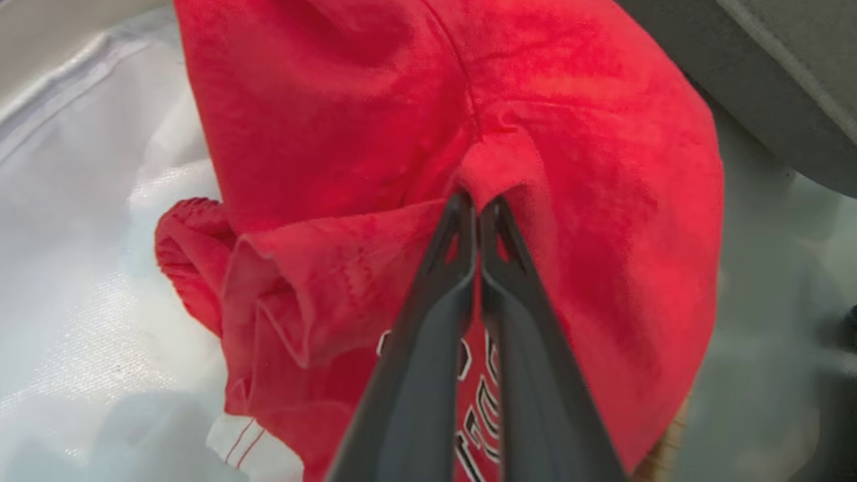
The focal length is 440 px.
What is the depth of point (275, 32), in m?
0.109
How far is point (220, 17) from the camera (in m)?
0.106
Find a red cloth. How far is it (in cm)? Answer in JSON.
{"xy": [414, 73], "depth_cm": 11.3}
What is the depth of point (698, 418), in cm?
31.3
